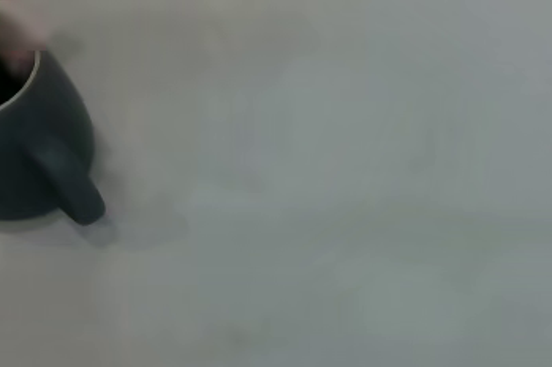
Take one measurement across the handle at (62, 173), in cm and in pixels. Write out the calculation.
True span: about 5.5 cm
Edges: (41, 138), (93, 221)
Span in pixels = sqrt((93 - 41)^2 + (221 - 138)^2) = 98 px
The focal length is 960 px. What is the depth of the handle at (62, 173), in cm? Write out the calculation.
Depth = focal length * true span / span in pixels = 960 * 5.5 / 98 = 53.9 cm
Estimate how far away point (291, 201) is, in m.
0.564
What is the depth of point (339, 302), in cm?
53.1
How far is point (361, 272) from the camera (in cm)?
54.1
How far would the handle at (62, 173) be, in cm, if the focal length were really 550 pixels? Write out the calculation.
Depth = focal length * true span / span in pixels = 550 * 5.5 / 98 = 30.9 cm
